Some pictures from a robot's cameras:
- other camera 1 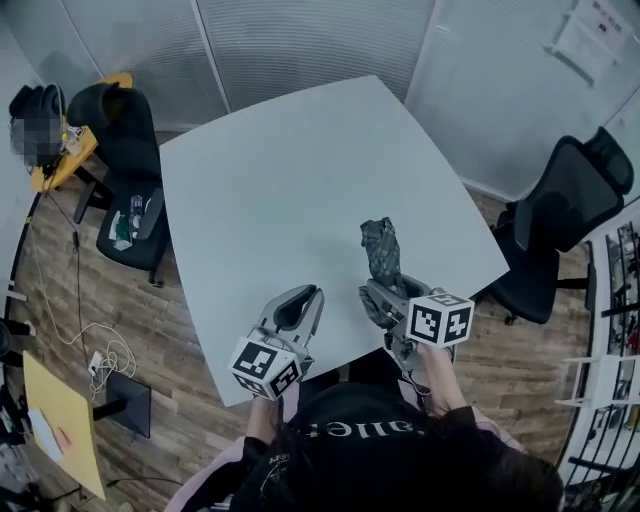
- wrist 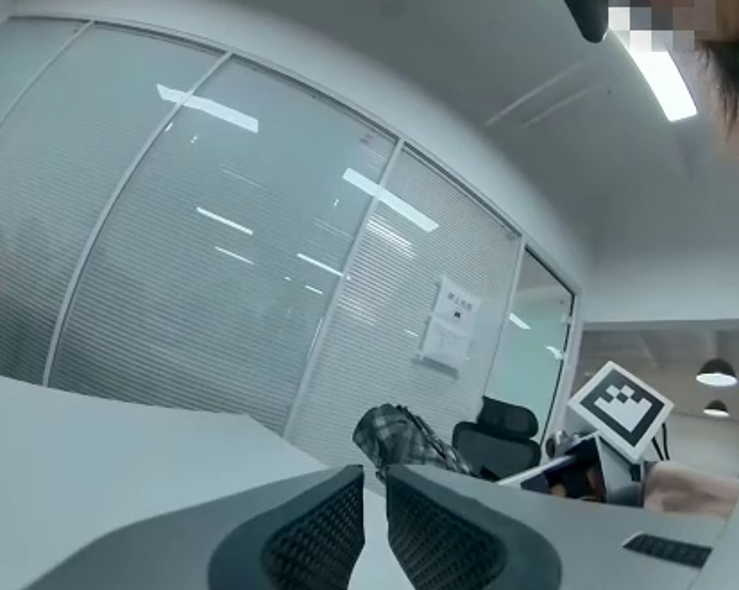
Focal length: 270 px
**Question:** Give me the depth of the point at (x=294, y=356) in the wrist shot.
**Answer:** 1.12m

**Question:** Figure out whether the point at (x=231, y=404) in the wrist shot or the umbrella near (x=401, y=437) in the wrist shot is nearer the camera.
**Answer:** the umbrella near (x=401, y=437) in the wrist shot

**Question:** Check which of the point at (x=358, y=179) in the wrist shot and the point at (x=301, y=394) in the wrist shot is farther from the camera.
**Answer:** the point at (x=358, y=179) in the wrist shot

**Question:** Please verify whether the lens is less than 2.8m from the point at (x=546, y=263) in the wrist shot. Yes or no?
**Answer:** yes

